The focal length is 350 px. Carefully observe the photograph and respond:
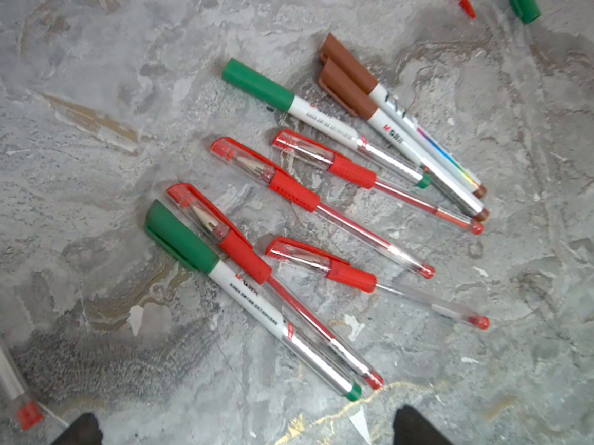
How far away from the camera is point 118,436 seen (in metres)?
0.144

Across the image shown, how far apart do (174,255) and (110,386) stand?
0.206ft

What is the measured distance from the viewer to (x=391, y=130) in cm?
22.8

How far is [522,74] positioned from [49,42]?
33.5 centimetres

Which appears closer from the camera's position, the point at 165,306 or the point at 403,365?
the point at 165,306

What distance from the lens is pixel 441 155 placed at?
239mm

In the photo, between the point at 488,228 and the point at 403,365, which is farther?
the point at 488,228

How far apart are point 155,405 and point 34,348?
5.9 cm

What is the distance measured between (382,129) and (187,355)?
0.558 feet

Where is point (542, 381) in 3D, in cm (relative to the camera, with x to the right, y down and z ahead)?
(16.0, 9.9, 25.4)

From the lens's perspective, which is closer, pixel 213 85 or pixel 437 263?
pixel 213 85

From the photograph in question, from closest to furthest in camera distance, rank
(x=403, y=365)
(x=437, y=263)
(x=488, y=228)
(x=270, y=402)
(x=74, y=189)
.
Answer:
(x=74, y=189) → (x=270, y=402) → (x=403, y=365) → (x=437, y=263) → (x=488, y=228)

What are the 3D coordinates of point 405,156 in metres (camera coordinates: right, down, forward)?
(0.067, -0.039, 0.236)

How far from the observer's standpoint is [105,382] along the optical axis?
145mm

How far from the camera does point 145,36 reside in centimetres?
18.3

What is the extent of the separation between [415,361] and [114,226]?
185mm

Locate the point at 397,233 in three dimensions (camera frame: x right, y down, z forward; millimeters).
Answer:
(61, 7, 228)

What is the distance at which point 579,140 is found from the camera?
319 mm

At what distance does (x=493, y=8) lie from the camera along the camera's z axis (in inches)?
12.09

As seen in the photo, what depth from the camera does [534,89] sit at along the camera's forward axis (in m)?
0.308

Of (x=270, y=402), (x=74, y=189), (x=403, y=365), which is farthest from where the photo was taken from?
(x=403, y=365)

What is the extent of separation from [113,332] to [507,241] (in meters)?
0.259

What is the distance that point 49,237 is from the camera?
0.146m
